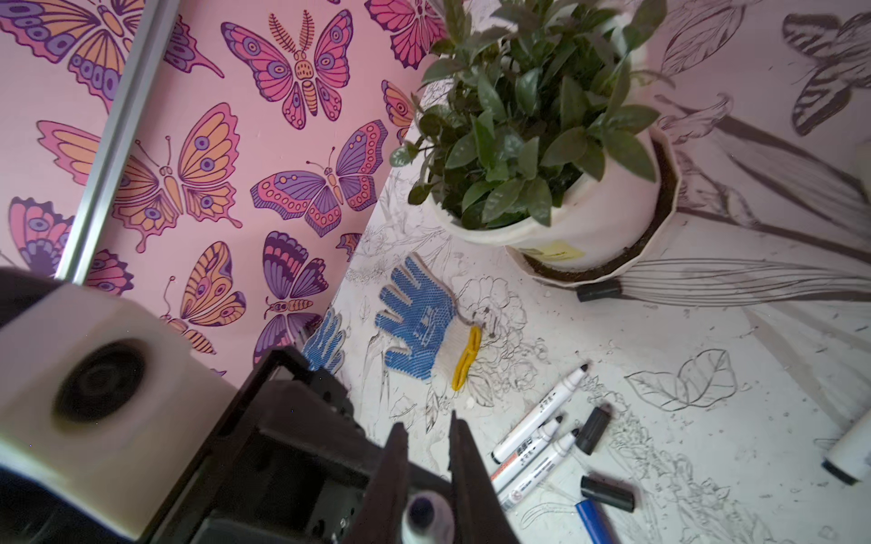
**A helper must lay a rope straight from the camera to one object. Which requires the longest rope, the blue pen cap at 588,512 or the blue-dotted glove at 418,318?**
the blue-dotted glove

**If the photo is cropped starting at the lower edge, would the blue-dotted glove be removed before the blue pen cap at 588,512?**
no

**If the centre marker had to be moved to sit on the blue pen cap at 588,512, should the marker go right or left?**
right

**After a 90-degree counterclockwise rotation of the image, is the blue-dotted glove positioned below or above the blue pen cap at 588,512?**
below

**Does the blue-dotted glove fail to be farther from the lens than the blue pen cap at 588,512?**
no

